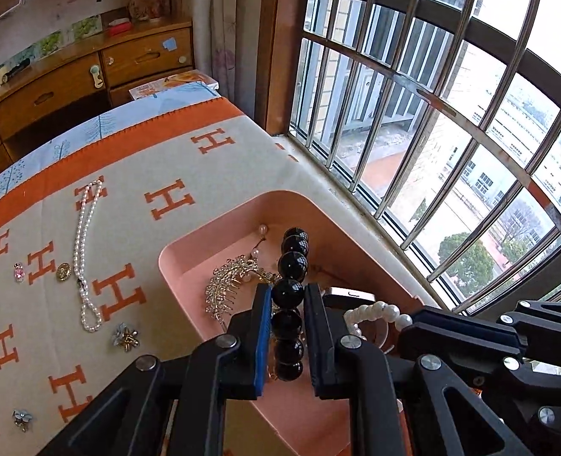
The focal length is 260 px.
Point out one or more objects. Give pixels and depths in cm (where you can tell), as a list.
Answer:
- pink tray (183,253): 19.1 cm
- sparkly comb (229,287): 20.5 cm
- blanket (183,159): 29.9 cm
- gold coin-like charm (64,272): 19.2 cm
- pink stone (18,272)
- long pearl necklace (82,252)

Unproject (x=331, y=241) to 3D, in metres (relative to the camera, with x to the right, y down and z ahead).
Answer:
(0.041, 0.011, 0.210)

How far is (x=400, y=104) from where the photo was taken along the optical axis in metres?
0.498

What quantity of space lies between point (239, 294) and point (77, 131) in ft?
1.386

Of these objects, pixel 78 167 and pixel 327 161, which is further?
pixel 327 161

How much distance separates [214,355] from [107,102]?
1.024 m

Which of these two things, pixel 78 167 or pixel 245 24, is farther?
pixel 245 24

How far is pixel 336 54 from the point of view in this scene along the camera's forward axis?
1.958 feet

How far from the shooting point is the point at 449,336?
0.076 metres

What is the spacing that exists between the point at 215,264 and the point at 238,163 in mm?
135

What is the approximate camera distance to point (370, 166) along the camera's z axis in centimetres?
67.7

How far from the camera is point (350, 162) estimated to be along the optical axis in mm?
770

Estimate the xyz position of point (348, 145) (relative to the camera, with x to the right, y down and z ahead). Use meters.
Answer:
(0.204, -0.245, 0.736)

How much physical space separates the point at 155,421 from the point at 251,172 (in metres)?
0.269

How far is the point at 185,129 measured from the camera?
1.106 ft

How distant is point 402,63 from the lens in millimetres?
437

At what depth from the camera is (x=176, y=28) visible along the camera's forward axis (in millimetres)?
653
